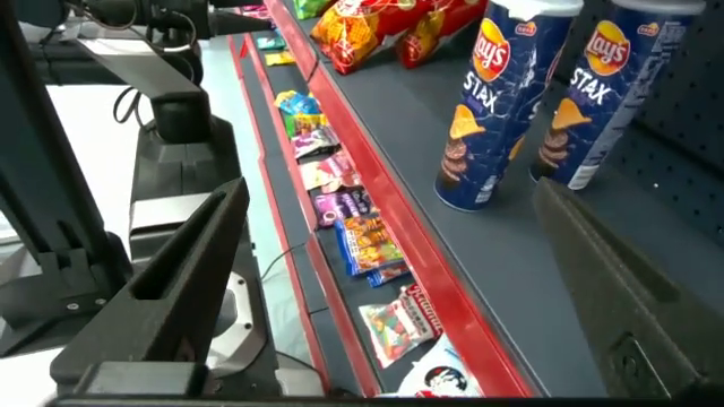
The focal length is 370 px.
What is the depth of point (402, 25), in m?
0.633
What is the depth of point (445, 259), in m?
0.350
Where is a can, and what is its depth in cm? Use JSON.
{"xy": [526, 24], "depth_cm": 26.2}
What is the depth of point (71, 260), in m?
0.275
